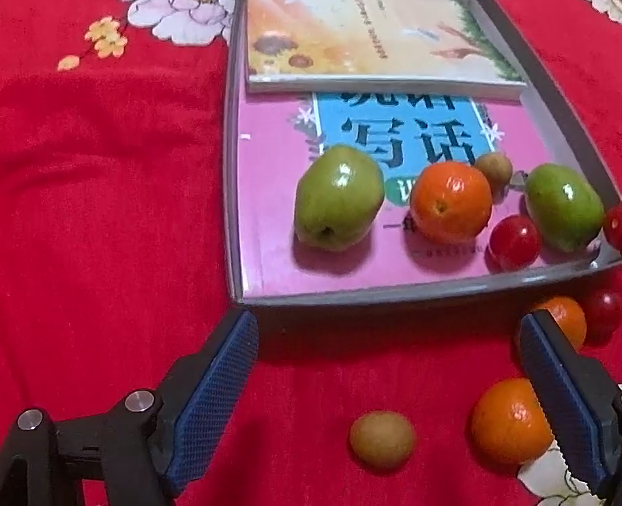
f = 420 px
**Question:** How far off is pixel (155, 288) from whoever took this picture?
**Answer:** 19.0 cm

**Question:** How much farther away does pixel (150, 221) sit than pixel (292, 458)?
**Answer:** 4.3 cm

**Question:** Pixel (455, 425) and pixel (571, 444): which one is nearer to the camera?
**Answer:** pixel (571, 444)

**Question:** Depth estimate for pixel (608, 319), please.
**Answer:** 18.6 cm

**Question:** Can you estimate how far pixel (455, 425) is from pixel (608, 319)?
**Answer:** 10.5 cm

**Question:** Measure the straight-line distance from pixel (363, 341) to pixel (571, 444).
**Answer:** 12.3 cm

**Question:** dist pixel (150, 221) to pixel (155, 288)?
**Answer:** 3.8 cm

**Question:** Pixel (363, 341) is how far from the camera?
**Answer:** 19.0 cm

